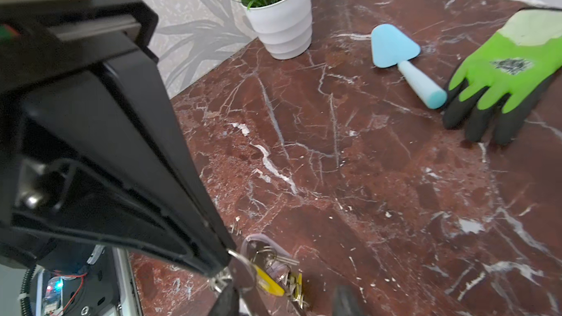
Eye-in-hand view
forward distance from the gripper tips along the approach axis to the green-and-black work glove near 508,70 (m)	0.293
required lateral move for the green-and-black work glove near 508,70	right
